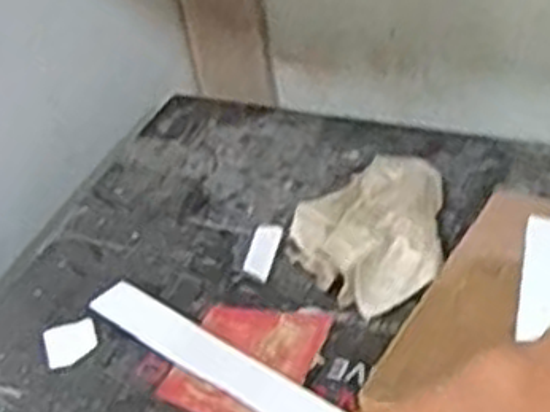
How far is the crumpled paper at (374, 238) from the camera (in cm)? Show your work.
Edges: (376, 155), (375, 317)
True size ~ 11.5 cm
Apparent size = sqrt((376 - 375)**2 + (317 - 155)**2) = 162 px
Focal length ~ 1030 px
Distance from the camera = focal length * true size / apparent size = 1030 * 11.5 / 162 = 73.1 cm
